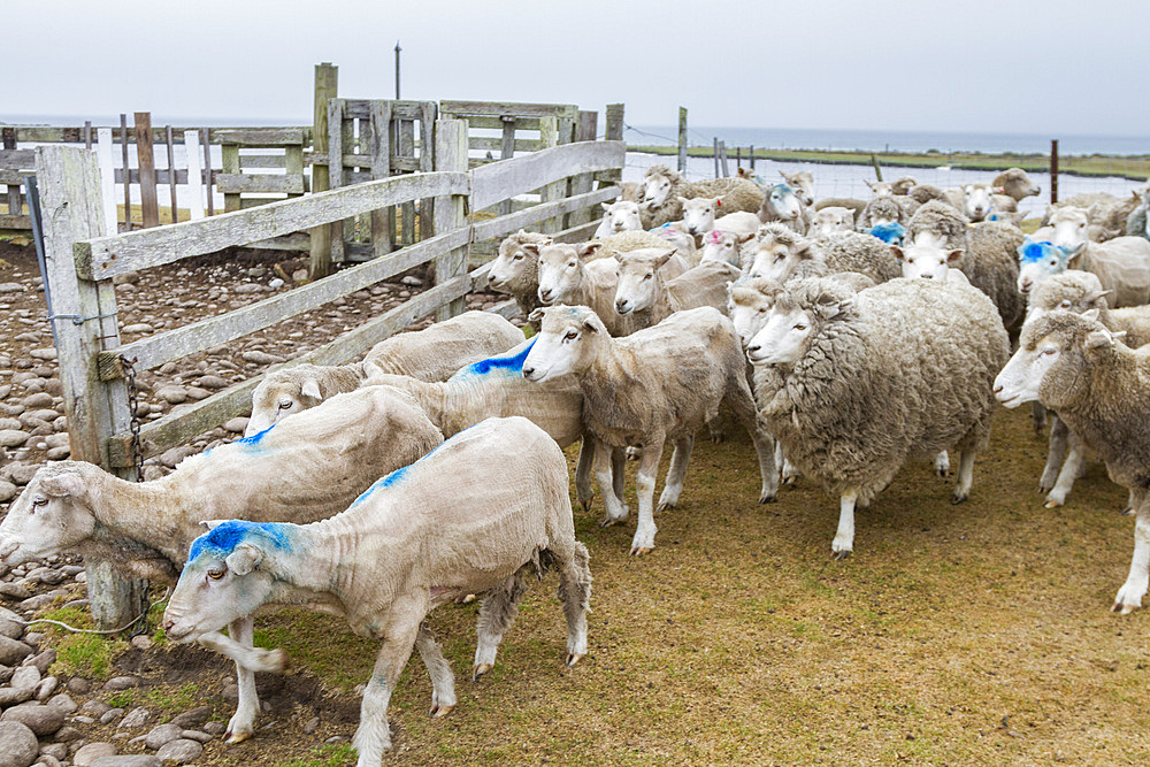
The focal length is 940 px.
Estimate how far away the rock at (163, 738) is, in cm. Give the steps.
Opposite edges: (145, 745), (180, 726)
Physical size ~ 18.0 cm
Size in the image = sqrt((180 - 145)**2 + (745 - 726)**2) = 40 px
Depth = focal length * physical size / size in the image = 940 * 18.0 / 40 = 423.0 cm
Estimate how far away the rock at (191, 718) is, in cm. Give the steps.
Opposite edges: (170, 723), (212, 708)
Physical size ~ 21.0 cm
Size in the image = sqrt((212 - 170)**2 + (723 - 708)**2) = 45 px
Depth = focal length * physical size / size in the image = 940 * 21.0 / 45 = 438.7 cm
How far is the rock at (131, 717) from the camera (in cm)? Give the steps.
Opposite edges: (118, 728), (146, 708)
Physical size ~ 16.0 cm
Size in the image = sqrt((146 - 118)**2 + (728 - 708)**2) = 34 px
Depth = focal length * physical size / size in the image = 940 * 16.0 / 34 = 442.4 cm
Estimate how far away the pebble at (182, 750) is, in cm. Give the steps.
Opposite edges: (156, 751), (201, 751)
Physical size ~ 19.9 cm
Size in the image = 201 - 156 = 45 px
Depth = focal length * physical size / size in the image = 940 * 19.9 / 45 = 415.7 cm
